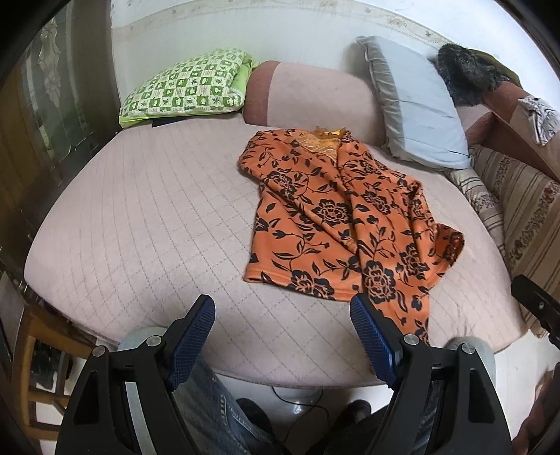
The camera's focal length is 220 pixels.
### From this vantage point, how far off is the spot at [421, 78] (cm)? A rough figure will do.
About 43 centimeters.

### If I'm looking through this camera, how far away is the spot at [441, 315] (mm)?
277 millimeters from the camera.

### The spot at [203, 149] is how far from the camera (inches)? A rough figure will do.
Depth: 18 inches.

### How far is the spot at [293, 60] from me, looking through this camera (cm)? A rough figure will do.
55 centimeters from the camera.

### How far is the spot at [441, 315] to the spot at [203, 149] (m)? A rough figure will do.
0.61 meters

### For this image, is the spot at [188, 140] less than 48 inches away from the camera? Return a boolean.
True

